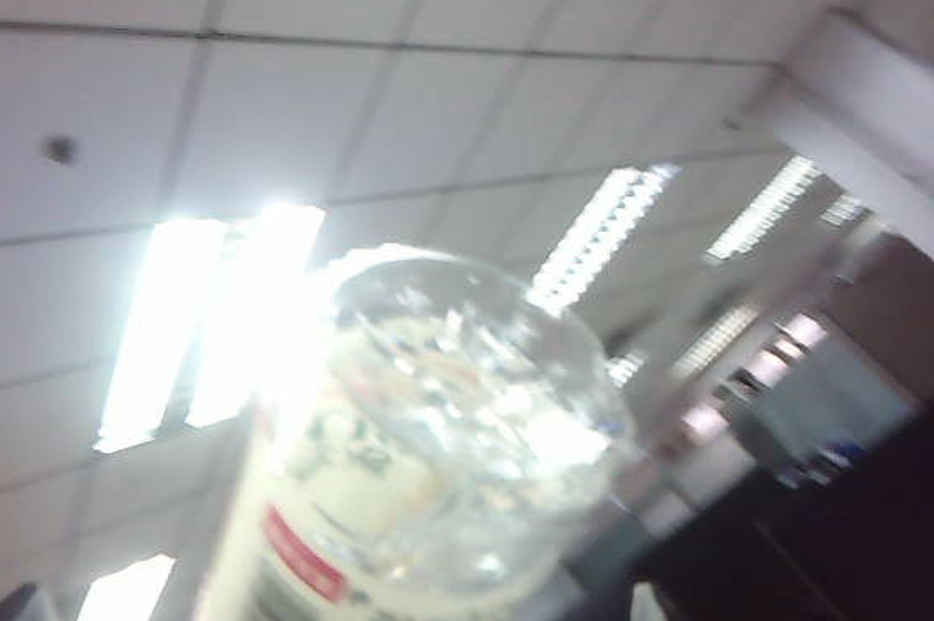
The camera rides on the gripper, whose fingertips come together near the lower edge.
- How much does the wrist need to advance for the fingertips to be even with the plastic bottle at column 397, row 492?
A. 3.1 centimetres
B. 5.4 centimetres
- A
